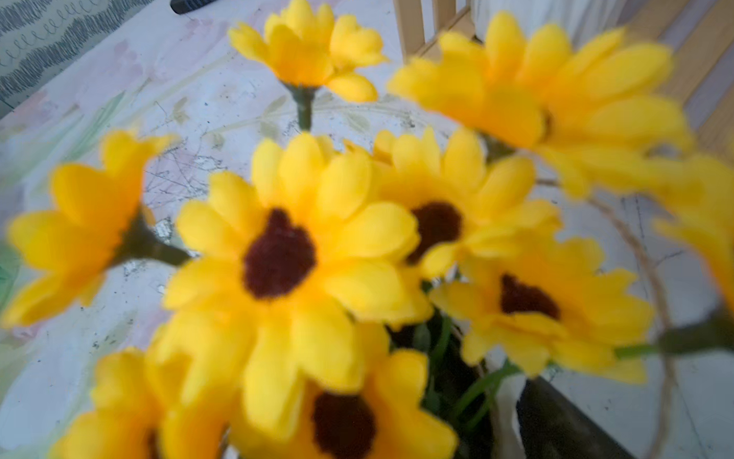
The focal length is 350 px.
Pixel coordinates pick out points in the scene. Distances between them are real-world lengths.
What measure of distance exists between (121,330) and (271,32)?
25.1 centimetres

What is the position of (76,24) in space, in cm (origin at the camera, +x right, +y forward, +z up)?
(-40.7, 44.2, 26.7)

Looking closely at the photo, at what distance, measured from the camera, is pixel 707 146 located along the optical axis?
18.3cm

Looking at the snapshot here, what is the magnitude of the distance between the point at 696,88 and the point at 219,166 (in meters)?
0.318

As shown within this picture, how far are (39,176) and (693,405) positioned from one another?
53.0 cm

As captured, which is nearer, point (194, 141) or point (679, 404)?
point (679, 404)

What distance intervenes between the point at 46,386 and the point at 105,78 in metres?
0.331

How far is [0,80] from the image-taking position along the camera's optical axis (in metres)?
0.426

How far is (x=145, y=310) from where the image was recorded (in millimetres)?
244

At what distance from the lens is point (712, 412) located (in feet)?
0.528

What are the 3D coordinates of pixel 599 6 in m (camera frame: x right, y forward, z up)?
(0.128, 0.194, 0.115)

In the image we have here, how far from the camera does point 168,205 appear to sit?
0.281m

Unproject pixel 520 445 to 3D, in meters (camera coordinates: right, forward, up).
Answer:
(0.063, 0.157, -0.082)

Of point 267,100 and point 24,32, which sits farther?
point 24,32

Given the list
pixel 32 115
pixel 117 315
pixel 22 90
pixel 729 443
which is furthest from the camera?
pixel 22 90

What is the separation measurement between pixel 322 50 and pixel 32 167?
0.450m

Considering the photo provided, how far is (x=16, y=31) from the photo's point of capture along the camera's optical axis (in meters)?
0.406

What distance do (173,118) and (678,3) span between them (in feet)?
1.320

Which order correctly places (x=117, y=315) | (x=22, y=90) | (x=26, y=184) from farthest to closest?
(x=22, y=90) → (x=26, y=184) → (x=117, y=315)

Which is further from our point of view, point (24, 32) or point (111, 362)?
point (24, 32)

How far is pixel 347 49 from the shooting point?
3.17 inches

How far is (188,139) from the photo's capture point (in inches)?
12.19

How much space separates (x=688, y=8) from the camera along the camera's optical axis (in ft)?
0.752
